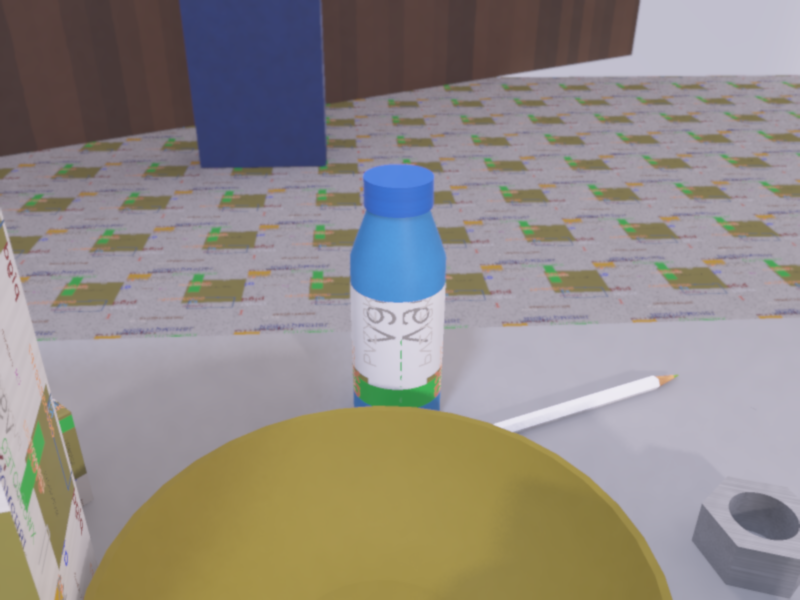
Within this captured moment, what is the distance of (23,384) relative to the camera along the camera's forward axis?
0.19 m

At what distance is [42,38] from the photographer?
9.960 feet

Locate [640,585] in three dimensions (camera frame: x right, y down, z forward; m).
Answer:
(0.074, 0.088, 0.226)

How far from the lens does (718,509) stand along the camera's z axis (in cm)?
28.1

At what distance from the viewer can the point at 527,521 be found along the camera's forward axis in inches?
10.60

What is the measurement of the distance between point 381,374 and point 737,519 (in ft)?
0.52

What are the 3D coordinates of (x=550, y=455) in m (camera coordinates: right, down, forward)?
(0.055, 0.057, 0.269)

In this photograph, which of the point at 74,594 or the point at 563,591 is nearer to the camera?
the point at 74,594

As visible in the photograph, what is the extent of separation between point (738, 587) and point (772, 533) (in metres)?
0.03

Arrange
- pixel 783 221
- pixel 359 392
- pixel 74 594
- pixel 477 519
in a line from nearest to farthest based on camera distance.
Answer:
pixel 74 594, pixel 477 519, pixel 359 392, pixel 783 221

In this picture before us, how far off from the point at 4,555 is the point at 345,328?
174.0cm

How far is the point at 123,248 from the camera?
2329 millimetres

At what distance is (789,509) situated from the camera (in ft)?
0.93

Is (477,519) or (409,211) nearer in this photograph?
(477,519)

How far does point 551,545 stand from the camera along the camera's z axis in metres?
0.26

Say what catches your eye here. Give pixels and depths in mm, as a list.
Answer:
- pencil [584,403]: 363 mm

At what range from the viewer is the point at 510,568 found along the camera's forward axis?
26.5 centimetres

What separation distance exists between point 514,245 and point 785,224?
38.87 inches
